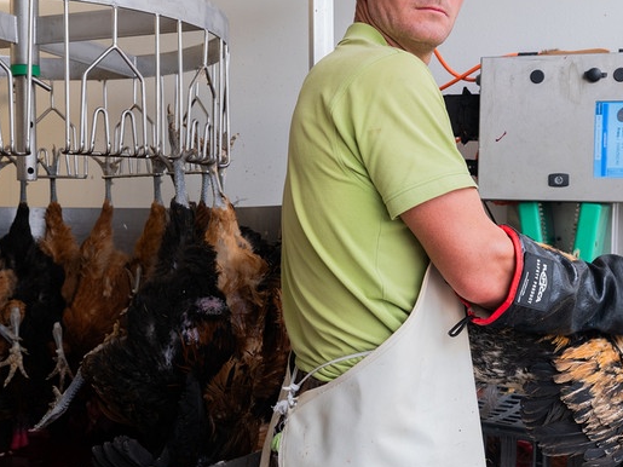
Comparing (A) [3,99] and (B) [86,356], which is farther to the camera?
(A) [3,99]

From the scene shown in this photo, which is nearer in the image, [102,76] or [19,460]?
[19,460]

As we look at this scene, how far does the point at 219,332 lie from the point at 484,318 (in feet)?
2.04

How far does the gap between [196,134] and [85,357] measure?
0.51m

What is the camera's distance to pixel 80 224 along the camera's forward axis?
2.09 metres

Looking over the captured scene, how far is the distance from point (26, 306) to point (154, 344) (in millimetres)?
459

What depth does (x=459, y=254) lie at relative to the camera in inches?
39.0

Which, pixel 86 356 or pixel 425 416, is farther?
pixel 86 356

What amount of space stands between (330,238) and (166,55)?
4.84 ft

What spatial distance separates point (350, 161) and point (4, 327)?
3.33 ft

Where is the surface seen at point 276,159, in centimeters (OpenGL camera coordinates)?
(-12, 26, -262)

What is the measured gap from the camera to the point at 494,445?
155 cm

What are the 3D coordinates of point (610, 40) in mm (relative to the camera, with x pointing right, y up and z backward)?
(828, 535, -2119)

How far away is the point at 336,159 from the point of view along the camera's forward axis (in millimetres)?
1072

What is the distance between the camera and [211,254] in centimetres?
155

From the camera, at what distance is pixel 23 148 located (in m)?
1.25

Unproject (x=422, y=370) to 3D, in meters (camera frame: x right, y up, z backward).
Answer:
(0.15, -0.19, -1.06)

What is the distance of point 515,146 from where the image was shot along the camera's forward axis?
1.81 metres

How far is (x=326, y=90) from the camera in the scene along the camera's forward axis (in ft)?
3.55

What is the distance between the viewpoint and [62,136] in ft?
9.98

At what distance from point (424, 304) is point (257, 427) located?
2.03 feet

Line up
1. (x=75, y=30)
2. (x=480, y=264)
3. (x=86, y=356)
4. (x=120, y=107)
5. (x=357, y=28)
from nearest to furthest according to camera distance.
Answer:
1. (x=480, y=264)
2. (x=357, y=28)
3. (x=86, y=356)
4. (x=75, y=30)
5. (x=120, y=107)

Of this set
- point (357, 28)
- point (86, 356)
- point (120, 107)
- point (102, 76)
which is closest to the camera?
point (357, 28)
